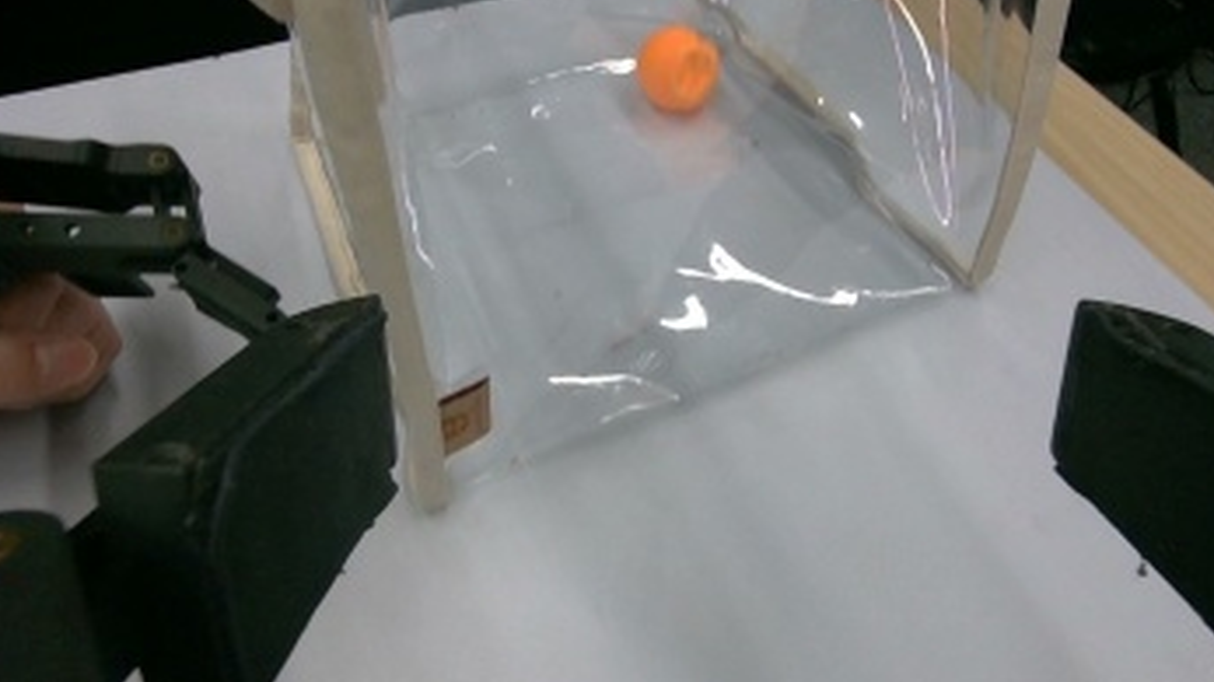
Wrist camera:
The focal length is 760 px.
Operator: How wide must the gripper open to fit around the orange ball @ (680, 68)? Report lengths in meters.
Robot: around 0.039 m
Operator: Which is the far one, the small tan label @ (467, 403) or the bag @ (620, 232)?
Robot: the bag
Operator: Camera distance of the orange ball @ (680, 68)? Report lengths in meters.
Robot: around 0.377 m
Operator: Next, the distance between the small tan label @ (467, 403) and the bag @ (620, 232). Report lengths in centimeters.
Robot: around 13.5 cm
